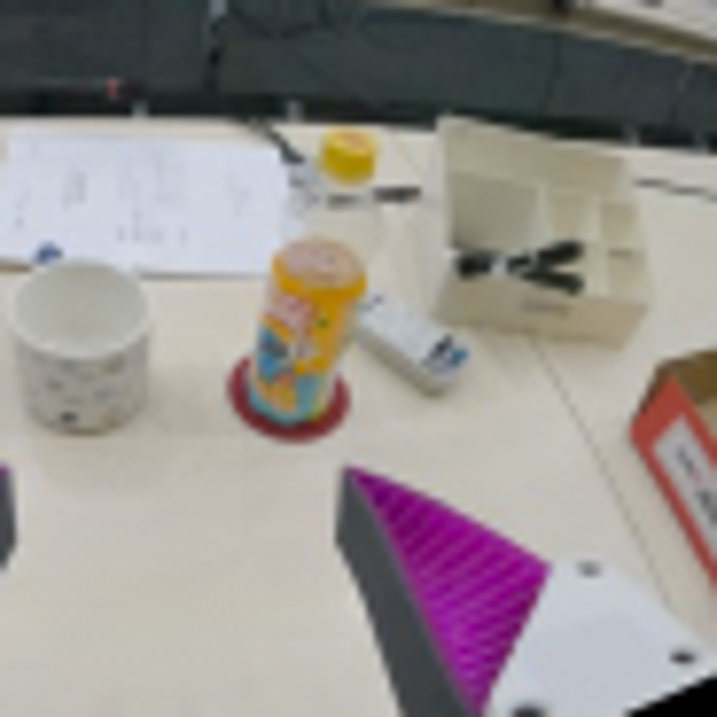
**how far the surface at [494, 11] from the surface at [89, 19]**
They're about 122.7 cm apart.

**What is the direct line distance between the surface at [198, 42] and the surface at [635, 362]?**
180.5 cm or so.

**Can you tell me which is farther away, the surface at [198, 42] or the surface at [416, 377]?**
The surface at [198, 42], it's more distant.

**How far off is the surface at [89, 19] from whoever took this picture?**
Around 169.8 cm.

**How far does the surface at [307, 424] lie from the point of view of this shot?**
Approximately 49.3 cm.

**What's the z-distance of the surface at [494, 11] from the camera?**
It's 183.7 cm away.

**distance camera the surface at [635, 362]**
Maybe 63.5 cm.

